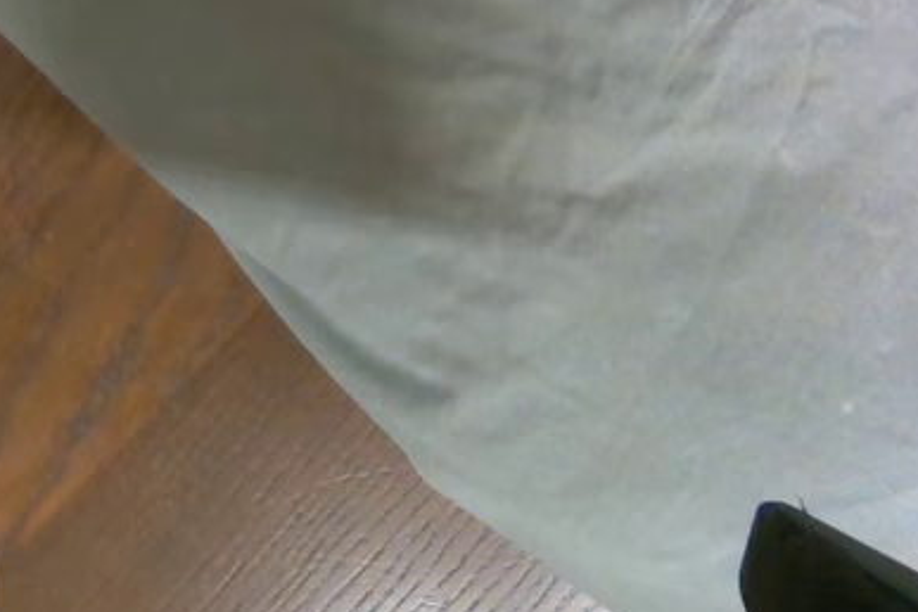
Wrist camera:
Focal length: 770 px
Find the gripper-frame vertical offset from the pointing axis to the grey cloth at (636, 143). up by 2.7 centimeters
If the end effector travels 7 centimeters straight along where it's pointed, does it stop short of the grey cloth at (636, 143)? yep
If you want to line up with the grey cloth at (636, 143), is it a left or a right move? right
